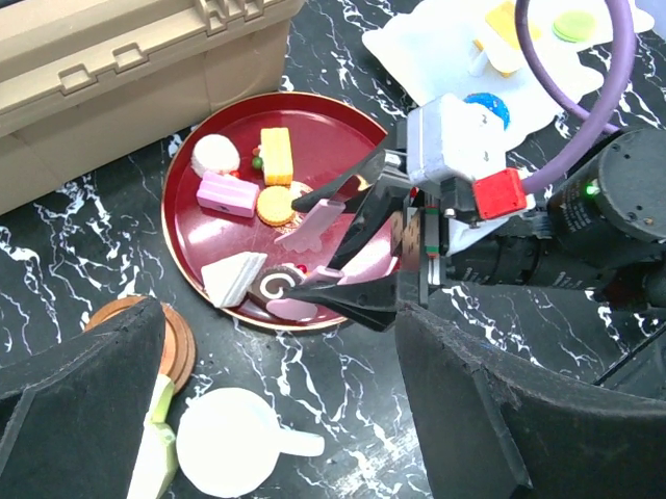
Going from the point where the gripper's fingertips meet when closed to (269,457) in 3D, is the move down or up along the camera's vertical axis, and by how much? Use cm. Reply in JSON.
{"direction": "down", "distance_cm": 15.7}

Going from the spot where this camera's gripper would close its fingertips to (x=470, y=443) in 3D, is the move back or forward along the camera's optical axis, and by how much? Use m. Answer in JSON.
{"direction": "back", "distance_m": 0.056}

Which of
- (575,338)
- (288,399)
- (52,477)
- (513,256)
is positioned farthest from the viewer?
(575,338)

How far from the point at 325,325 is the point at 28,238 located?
0.356 metres

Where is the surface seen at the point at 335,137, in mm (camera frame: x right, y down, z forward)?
(2, -144, 585)

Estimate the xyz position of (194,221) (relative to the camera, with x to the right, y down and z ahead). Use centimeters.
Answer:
(-16.4, -3.3, 51.8)

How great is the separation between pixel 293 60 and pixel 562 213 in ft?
1.554

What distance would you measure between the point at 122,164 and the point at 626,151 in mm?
506

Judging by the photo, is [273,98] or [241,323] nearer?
[241,323]

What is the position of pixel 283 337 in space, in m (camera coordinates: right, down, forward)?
(-0.055, 0.097, 0.495)

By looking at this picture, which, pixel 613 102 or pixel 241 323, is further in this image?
pixel 241 323

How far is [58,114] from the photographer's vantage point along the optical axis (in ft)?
1.325

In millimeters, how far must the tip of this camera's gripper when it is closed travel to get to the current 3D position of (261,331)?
357

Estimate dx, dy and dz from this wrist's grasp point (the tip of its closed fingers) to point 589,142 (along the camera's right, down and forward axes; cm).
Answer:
(11.9, -6.1, 3.9)

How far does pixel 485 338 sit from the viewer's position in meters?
0.529

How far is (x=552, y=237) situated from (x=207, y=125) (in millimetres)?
412

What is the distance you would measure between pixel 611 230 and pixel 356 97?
0.443 m

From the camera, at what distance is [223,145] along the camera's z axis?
20.76 inches

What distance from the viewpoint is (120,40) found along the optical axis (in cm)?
37.1

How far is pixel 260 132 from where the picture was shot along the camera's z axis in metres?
0.571

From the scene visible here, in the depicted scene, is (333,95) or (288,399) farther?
(333,95)

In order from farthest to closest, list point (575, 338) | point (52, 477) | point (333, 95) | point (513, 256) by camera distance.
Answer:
point (333, 95), point (575, 338), point (513, 256), point (52, 477)

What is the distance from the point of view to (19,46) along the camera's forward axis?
12.95 inches

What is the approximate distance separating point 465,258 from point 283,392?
277mm

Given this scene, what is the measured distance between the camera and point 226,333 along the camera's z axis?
1.596 feet

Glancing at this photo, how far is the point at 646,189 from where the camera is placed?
220 millimetres

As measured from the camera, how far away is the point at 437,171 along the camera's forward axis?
208 millimetres
